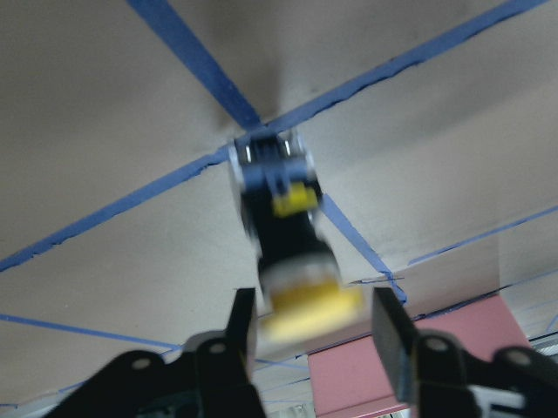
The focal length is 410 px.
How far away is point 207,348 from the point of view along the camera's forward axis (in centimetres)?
10.7

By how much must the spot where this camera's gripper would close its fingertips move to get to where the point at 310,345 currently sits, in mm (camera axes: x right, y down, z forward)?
(24, 159, 424)

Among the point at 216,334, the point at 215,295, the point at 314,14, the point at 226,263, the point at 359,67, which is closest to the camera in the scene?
the point at 216,334

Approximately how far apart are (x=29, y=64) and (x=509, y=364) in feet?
0.545

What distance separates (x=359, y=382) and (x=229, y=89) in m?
0.531

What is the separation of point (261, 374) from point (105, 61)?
63.1cm

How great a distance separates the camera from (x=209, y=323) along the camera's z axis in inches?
15.75

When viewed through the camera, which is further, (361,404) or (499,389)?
(361,404)

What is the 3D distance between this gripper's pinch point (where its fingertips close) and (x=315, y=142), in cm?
8.0

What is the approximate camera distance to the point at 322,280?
0.131 m

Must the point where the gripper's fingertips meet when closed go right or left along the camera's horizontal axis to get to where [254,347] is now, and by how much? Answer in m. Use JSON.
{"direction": "left", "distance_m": 0.023}

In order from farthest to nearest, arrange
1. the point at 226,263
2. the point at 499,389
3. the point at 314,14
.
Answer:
the point at 226,263, the point at 314,14, the point at 499,389

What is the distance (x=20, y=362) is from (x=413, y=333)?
40.0 cm

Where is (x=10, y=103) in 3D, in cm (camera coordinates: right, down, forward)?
(-9.8, -3.7, 14.4)

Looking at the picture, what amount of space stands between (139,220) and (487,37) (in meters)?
0.188

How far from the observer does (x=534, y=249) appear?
42.4cm

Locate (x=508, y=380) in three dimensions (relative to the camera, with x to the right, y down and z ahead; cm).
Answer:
(5.3, 4.1, 9.7)

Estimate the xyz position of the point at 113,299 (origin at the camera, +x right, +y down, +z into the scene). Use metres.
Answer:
(-0.128, 0.068, 0.302)

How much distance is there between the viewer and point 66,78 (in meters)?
0.140

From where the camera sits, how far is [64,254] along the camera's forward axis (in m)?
0.236

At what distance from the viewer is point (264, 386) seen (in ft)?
2.523

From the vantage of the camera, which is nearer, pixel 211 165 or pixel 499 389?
pixel 499 389

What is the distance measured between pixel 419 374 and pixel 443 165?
6.87 inches

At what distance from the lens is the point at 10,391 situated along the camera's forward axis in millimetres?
451

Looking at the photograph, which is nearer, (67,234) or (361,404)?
(67,234)

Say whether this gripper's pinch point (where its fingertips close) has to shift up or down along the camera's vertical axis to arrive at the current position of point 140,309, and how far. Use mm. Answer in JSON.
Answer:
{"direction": "down", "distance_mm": 44}

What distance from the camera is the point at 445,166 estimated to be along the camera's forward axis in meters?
0.244
